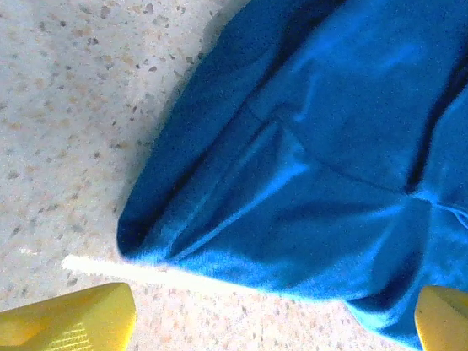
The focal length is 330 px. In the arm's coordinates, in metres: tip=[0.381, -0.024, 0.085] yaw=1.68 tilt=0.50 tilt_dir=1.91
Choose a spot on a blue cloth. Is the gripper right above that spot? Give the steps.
Blue cloth: pixel (346, 155)
Spot straight below the gripper: (218, 226)
Offset right in the image ≈ 0.068 m
Offset up in the image ≈ 0.020 m
Image right, in the arm's axes = (cos(yaw), sin(yaw)) = (cos(1.68), sin(1.68)) = (-0.109, 0.994)
Image up, in the arm's axes = (-sin(yaw), cos(yaw)) = (-0.994, -0.109)
Move = offset right * image right + offset up * image up = 0.068 * (-0.109, 0.994) + 0.020 * (-0.994, -0.109) = (-0.027, 0.065) m
Target = tip + move = (0.381, -0.024) + (-0.027, 0.065) = (0.354, 0.041) m
Distance to move = sqrt((-0.027)^2 + 0.065^2) = 0.070 m
Lined up (within 0.02 m)? 0.070 >= 0.02, so no
